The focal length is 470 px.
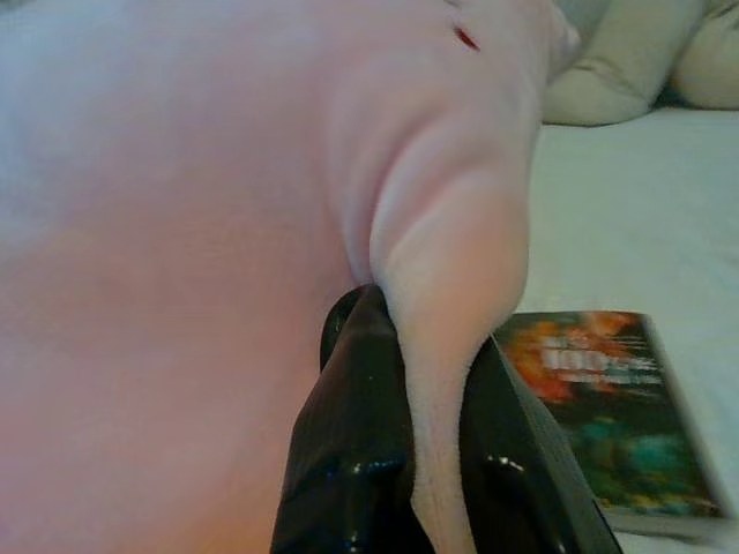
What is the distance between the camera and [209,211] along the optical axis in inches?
4.21

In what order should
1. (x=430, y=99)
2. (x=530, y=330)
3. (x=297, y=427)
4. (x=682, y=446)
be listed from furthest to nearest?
(x=530, y=330) → (x=682, y=446) → (x=430, y=99) → (x=297, y=427)

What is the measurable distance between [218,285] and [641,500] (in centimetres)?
33.0

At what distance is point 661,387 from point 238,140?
41.0cm

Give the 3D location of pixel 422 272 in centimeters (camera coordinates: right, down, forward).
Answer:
(0.8, 0.0, 7.4)

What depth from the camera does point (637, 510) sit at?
0.31m

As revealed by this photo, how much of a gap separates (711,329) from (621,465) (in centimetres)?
21.7

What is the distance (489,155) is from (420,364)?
48 mm

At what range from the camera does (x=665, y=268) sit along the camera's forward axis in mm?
560

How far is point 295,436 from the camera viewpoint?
0.06 meters

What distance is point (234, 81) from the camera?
107 mm

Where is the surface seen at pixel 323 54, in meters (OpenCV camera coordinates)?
(-0.010, -0.051, 0.108)

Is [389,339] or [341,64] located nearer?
[389,339]

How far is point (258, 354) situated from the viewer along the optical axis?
10.4 centimetres

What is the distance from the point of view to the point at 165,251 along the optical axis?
10.7cm

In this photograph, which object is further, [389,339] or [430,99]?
[430,99]

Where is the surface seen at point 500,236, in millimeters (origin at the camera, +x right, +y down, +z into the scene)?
(22, -6, 77)

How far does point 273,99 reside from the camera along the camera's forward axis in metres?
0.11

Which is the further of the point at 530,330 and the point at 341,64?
the point at 530,330

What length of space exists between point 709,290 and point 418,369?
0.58m

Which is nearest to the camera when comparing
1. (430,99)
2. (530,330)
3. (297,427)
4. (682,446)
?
(297,427)

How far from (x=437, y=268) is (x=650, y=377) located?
407 millimetres

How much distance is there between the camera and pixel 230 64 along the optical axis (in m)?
0.11
